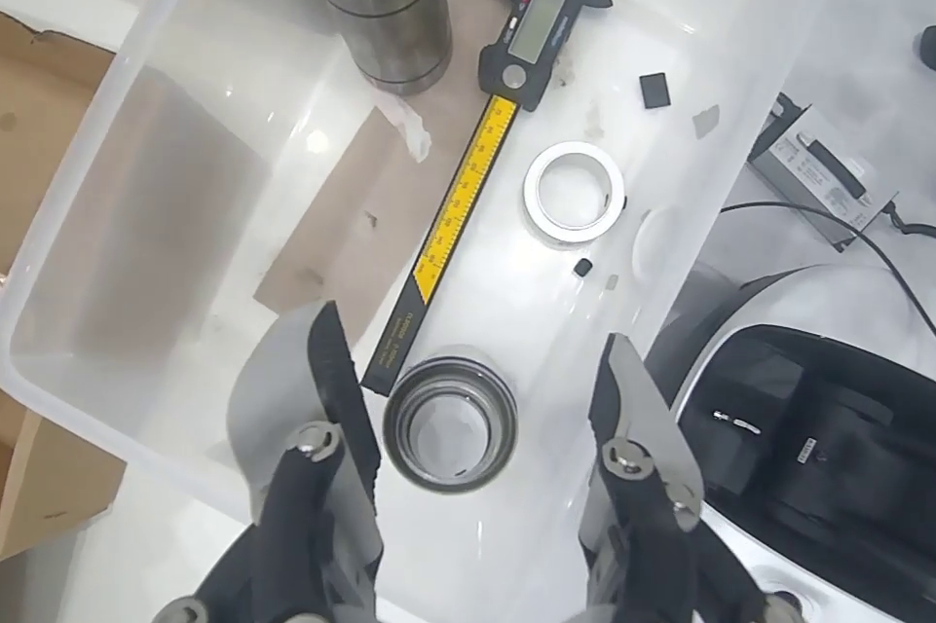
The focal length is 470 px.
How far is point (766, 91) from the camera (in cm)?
14.5
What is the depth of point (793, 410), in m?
0.707
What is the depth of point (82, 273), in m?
0.163
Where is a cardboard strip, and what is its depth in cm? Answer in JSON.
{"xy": [371, 213], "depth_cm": 23.9}
